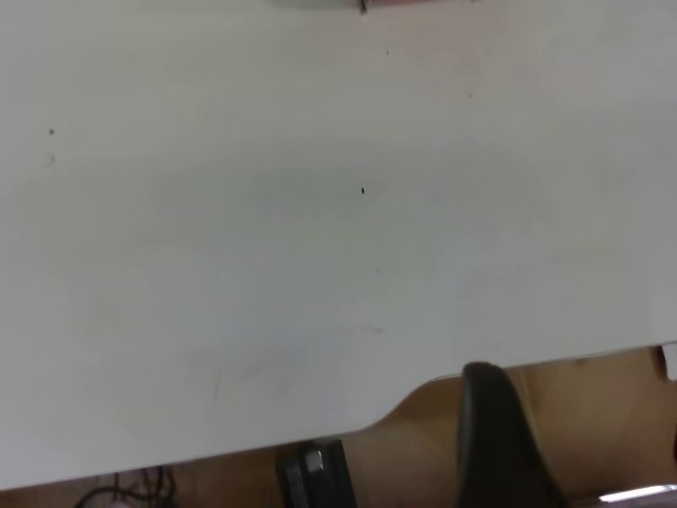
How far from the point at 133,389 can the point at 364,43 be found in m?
0.250

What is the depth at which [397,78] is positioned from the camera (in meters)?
0.403

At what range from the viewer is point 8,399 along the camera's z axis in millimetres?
343

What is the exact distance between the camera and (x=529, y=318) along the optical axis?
0.352 meters

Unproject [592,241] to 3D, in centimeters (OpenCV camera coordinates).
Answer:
(13.8, -1.1, 36.5)

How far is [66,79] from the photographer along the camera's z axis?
40.8 cm

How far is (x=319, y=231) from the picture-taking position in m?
0.371

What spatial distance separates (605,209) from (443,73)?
0.127 meters

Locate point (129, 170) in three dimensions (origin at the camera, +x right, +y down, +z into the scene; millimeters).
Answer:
(-129, -54, 387)

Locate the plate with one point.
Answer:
(423, 7)

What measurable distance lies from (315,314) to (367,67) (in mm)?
163

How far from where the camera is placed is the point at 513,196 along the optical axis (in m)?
0.375

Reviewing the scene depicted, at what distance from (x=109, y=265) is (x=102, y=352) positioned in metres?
0.050

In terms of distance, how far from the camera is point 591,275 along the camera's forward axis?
0.359 meters

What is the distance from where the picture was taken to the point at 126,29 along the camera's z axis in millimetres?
419
